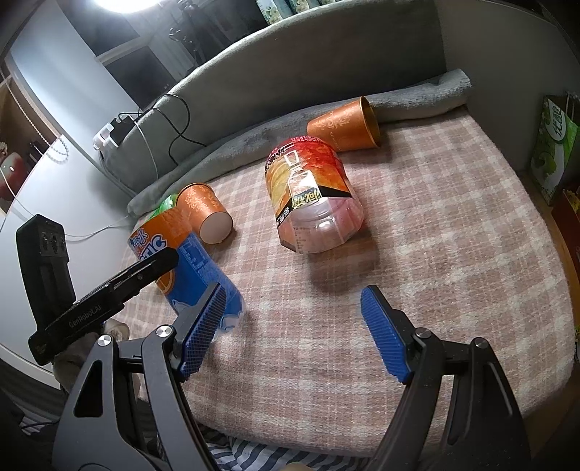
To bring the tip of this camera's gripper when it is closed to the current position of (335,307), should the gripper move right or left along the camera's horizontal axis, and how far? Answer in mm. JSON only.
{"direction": "right", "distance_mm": 38}

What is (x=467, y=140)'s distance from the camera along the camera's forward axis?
0.662 feet

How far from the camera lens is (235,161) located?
38.5cm

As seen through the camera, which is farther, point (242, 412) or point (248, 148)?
point (248, 148)

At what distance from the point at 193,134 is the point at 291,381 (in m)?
0.444

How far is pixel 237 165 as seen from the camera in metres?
0.391

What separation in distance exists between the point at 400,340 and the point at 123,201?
2.527 feet

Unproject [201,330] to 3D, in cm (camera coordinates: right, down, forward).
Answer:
(-3.7, 4.2, 8.1)

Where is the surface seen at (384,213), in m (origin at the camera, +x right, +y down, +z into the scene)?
(0.095, -0.016, 0.215)

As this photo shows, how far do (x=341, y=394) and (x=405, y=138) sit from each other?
0.299 m

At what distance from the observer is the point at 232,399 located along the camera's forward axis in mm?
171

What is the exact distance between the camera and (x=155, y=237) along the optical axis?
156 mm

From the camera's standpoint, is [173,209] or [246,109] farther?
[246,109]

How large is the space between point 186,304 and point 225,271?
106 mm

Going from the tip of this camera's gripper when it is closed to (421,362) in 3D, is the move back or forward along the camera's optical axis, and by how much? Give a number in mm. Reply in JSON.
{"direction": "back", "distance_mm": 73}

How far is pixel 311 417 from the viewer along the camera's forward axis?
0.136m

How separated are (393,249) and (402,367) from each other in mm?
142

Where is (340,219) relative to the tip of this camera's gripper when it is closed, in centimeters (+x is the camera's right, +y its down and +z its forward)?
(4.1, -4.5, 5.9)

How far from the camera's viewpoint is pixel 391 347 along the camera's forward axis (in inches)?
2.89

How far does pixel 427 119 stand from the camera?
0.251 m

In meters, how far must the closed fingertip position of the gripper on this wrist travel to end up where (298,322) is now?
0.081

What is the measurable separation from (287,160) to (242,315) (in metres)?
0.165

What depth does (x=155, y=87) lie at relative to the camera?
0.758 m

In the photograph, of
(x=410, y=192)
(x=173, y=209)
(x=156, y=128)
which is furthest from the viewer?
(x=156, y=128)

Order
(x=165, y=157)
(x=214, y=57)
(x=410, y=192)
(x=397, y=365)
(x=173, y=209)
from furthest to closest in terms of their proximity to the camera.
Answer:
(x=165, y=157) → (x=214, y=57) → (x=410, y=192) → (x=173, y=209) → (x=397, y=365)

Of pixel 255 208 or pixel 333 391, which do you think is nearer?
pixel 333 391

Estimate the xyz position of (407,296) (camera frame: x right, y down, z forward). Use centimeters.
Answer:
(9.5, 5.5, 15.9)
